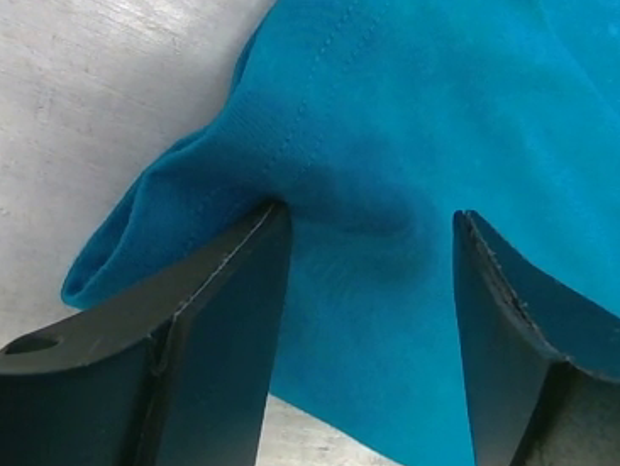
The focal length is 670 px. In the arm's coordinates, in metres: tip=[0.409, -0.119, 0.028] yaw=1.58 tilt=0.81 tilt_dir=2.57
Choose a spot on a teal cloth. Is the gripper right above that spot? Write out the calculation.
Teal cloth: pixel (614, 12)
Spot straight below the gripper: (346, 209)
Error right in the picture ~ 0.085 m
Error up in the picture ~ 0.044 m
Picture right, in the arm's axes = (cos(yaw), sin(yaw)) = (cos(1.58), sin(1.58)) = (-0.009, 1.000)
Picture up, in the arm's axes = (-sin(yaw), cos(yaw)) = (-1.000, -0.009)
Move = error right * picture right + error up * picture up = 0.085 * (-0.009, 1.000) + 0.044 * (-1.000, -0.009) = (-0.045, 0.085) m
Goal = tip + move = (0.409, -0.119) + (-0.045, 0.085) = (0.364, -0.034) m
Distance to move = sqrt((-0.045)**2 + 0.085**2) = 0.096 m
Lined up (within 0.02 m)? 0.096 >= 0.02, so no
